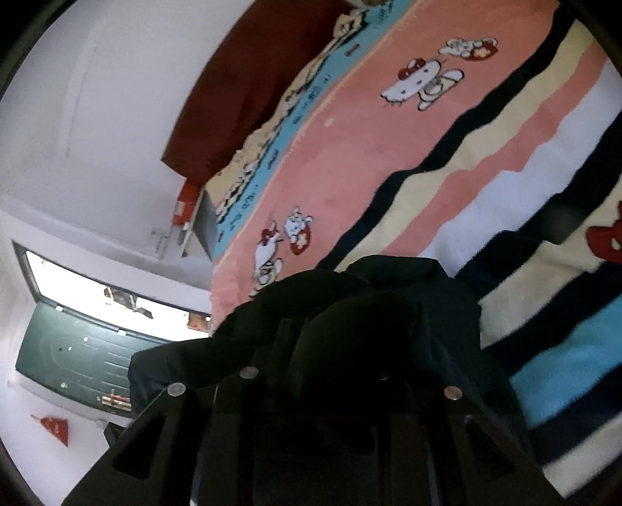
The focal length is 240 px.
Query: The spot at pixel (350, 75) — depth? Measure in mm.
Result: 567 millimeters or so.
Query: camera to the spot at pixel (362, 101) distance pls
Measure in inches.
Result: About 18.4 inches from the camera.
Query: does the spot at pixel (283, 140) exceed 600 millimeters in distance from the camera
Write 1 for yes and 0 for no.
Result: 1
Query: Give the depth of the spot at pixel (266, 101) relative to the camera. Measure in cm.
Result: 107.9 centimeters.
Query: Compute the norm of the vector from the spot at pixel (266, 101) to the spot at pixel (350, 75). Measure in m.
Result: ~0.715 meters
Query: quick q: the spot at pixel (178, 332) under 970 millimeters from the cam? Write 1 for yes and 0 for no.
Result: 0
